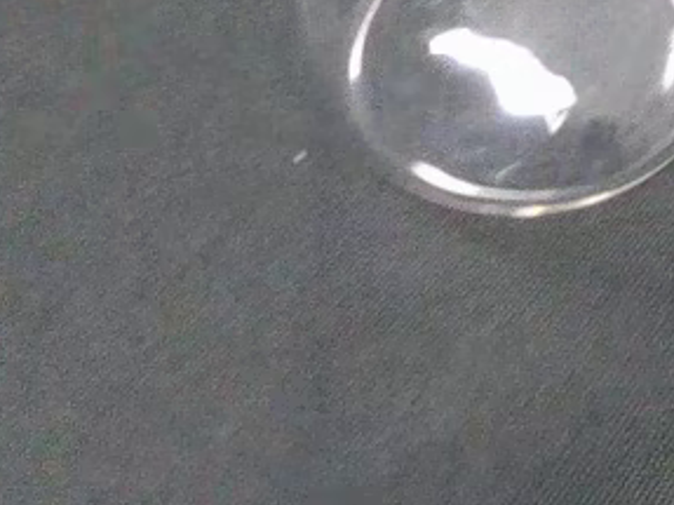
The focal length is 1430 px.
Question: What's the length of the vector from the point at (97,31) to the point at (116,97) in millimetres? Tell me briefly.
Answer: I'd say 16 millimeters.

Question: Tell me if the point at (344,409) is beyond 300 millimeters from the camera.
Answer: Nope

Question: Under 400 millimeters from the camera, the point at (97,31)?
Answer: Yep

